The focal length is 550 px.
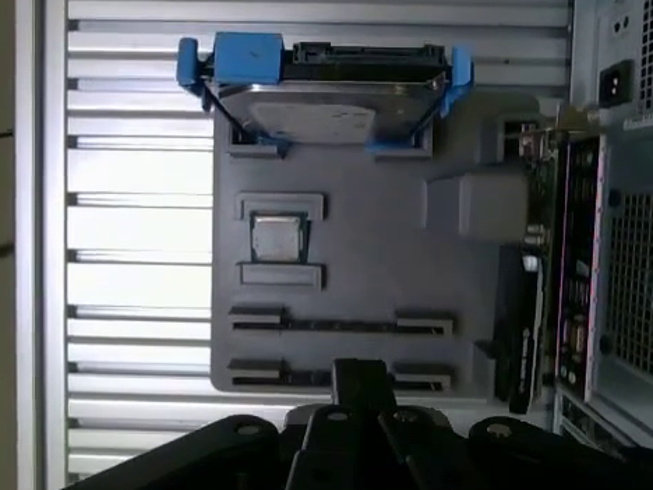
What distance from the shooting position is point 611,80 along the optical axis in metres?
0.33

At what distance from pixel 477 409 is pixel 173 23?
0.34 meters

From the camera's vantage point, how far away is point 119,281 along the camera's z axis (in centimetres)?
38.1

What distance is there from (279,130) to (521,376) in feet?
0.63

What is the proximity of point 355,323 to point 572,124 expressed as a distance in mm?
189

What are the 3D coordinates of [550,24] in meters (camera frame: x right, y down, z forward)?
(0.150, -0.148, 0.364)

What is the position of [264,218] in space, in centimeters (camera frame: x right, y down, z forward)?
(-4.0, -1.7, 35.6)

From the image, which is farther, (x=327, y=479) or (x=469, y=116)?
(x=469, y=116)

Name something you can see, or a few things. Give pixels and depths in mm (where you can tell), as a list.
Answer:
- grey holder tray (461, 175)
- bracketed card (528, 306): 301 mm

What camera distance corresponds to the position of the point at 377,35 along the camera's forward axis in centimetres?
36.6

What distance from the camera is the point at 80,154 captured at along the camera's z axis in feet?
1.23

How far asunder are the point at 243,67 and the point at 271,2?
178 mm

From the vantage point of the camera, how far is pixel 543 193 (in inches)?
11.87

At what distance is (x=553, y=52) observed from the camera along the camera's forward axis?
366mm

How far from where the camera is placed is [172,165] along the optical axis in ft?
1.23

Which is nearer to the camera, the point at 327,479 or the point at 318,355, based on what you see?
the point at 327,479

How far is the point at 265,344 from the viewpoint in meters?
0.37

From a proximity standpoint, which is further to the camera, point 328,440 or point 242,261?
point 242,261
